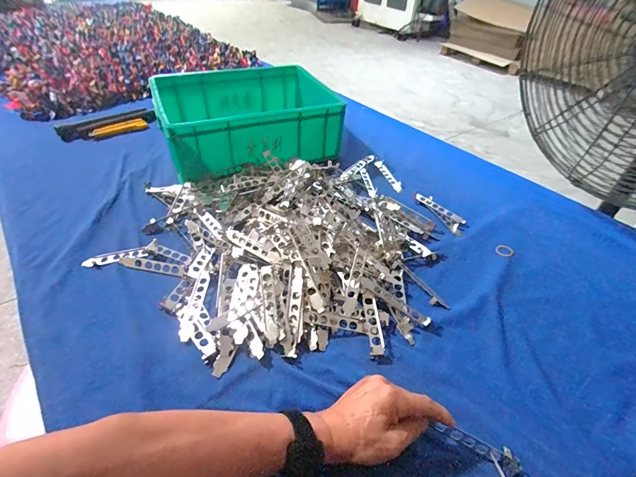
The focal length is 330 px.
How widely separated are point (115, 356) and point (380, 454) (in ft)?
1.196

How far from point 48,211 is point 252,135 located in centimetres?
44.4

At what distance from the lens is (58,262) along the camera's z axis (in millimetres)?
561

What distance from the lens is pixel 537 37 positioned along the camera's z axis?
70.8cm

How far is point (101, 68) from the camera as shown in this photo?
47.88 inches

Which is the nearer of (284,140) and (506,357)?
(506,357)

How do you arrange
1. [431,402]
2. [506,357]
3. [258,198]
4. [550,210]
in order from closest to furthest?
[431,402]
[506,357]
[258,198]
[550,210]

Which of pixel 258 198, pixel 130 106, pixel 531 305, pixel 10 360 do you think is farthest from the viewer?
pixel 10 360

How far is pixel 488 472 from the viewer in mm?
361

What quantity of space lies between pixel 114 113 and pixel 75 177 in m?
0.342

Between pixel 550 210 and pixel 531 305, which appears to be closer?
pixel 531 305

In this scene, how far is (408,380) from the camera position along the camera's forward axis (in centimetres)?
44.4

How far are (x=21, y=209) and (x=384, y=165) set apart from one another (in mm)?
806

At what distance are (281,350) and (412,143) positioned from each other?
76.6cm

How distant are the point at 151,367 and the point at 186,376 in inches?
2.07

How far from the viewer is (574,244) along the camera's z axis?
68.6 cm

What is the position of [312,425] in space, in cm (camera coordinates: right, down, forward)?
(-0.5, 19.1, 33.9)

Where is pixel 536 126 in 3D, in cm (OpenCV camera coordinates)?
(50.6, -25.9, 76.5)

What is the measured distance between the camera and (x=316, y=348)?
0.465 metres

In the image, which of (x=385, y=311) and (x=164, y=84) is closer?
(x=385, y=311)

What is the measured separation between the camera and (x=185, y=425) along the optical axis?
0.261 metres

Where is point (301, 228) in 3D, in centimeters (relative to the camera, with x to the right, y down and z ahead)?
(-2.8, -1.8, 57.2)

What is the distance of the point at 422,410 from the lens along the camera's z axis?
35.2 centimetres
